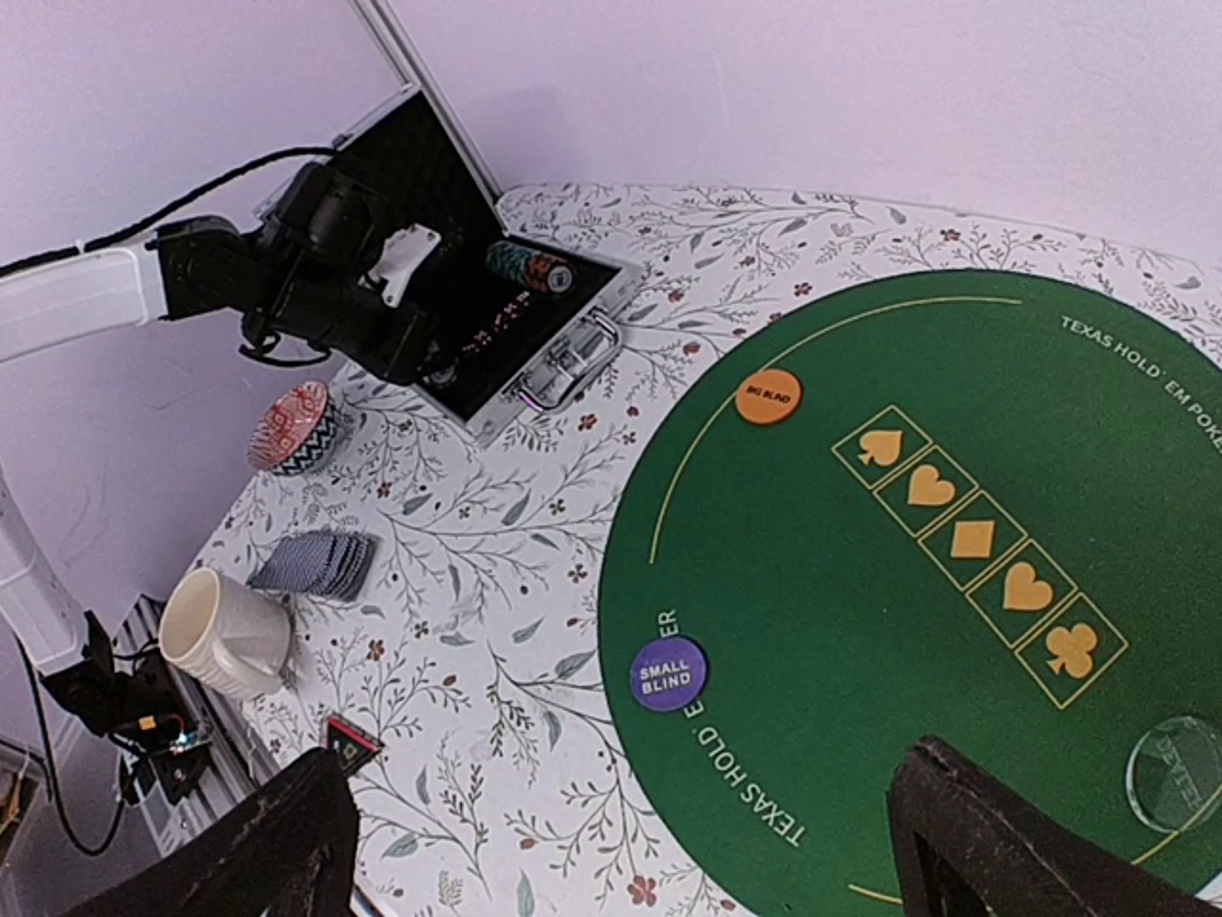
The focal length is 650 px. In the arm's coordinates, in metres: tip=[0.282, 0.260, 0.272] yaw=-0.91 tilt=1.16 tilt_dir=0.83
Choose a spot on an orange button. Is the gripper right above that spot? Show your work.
Orange button: at (770, 396)
Going straight down, the gripper lands at: (814, 855)
Offset right in the picture: about 0.020 m, after correcting for the viewing angle (in raw pixels, the point is left of the landing spot)
Offset up in the picture: about 0.308 m
Picture right, in the arm's axes = (cos(yaw), sin(yaw)) = (cos(-0.91), sin(-0.91)) = (0.614, -0.790)
Picture up, in the arm's axes = (-sin(yaw), cos(yaw)) = (0.790, 0.614)
Move = offset right * picture right + offset up * picture up = 0.020 * (0.614, -0.790) + 0.308 * (0.790, 0.614) = (0.256, 0.173) m
Target = tip + move = (0.282, 0.260) + (0.256, 0.173) = (0.538, 0.433) m
Distance to move = sqrt(0.256^2 + 0.173^2) = 0.309 m
Lined up (within 0.02 m)? 0.309 >= 0.02, so no
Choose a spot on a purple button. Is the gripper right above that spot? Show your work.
Purple button: at (669, 669)
Going straight down, the gripper lands at: (814, 855)
Offset right in the picture: about -0.071 m
Offset up in the picture: about 0.119 m
Picture right, in the arm's axes = (cos(yaw), sin(yaw)) = (cos(-0.91), sin(-0.91)) = (0.614, -0.790)
Picture up, in the arm's axes = (-sin(yaw), cos(yaw)) = (0.790, 0.614)
Move = offset right * picture right + offset up * picture up = -0.071 * (0.614, -0.790) + 0.119 * (0.790, 0.614) = (0.050, 0.129) m
Target = tip + move = (0.282, 0.260) + (0.050, 0.129) = (0.332, 0.389) m
Distance to move = sqrt(0.050^2 + 0.129^2) = 0.138 m
Lined up (within 0.02 m)? 0.138 >= 0.02, so no
